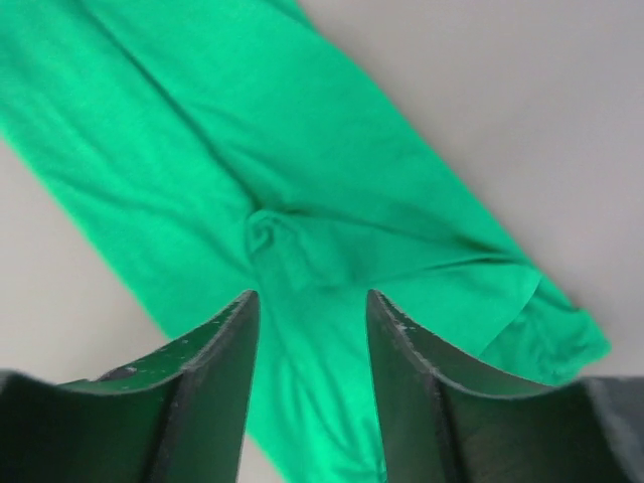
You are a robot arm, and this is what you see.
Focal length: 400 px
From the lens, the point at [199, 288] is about 0.28m away.
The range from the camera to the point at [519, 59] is 0.25m.
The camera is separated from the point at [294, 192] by 0.26m.
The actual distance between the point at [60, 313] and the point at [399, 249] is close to 0.25m.
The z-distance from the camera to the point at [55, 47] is 0.26m.
